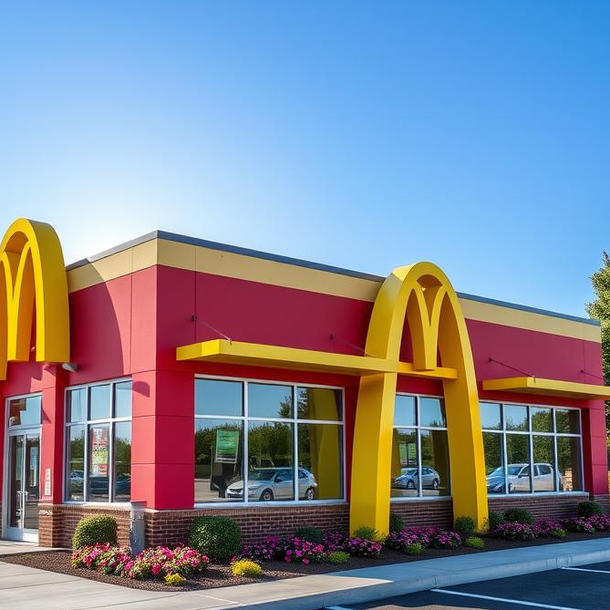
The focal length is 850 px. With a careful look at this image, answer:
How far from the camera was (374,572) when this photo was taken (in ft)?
44.0

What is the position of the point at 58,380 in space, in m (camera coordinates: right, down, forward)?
(-5.02, 1.55, 17.01)

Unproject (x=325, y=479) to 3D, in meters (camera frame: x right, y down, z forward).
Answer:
(0.40, 3.52, 17.16)

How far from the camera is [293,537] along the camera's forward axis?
604 inches

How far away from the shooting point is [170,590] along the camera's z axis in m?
11.6

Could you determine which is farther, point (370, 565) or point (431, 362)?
point (431, 362)

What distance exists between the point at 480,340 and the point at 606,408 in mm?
17721

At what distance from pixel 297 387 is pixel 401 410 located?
10.6 ft

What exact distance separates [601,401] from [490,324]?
17.5 ft

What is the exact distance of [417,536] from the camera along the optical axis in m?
16.7

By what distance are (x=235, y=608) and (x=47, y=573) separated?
4559 mm

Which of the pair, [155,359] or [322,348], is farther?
[322,348]

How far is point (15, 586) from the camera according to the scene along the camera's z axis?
11.8 meters

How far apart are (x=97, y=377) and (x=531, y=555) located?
8.70m

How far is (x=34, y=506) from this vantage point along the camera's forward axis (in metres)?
18.2

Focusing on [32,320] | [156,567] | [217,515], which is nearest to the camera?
[156,567]

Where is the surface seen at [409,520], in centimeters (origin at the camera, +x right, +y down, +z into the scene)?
(227, 469, 1862)

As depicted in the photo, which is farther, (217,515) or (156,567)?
(217,515)

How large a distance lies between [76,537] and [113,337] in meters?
3.68

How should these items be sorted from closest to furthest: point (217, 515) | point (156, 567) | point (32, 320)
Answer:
1. point (156, 567)
2. point (217, 515)
3. point (32, 320)

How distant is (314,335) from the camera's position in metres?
17.1

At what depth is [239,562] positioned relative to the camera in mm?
13139

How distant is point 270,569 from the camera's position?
44.4ft
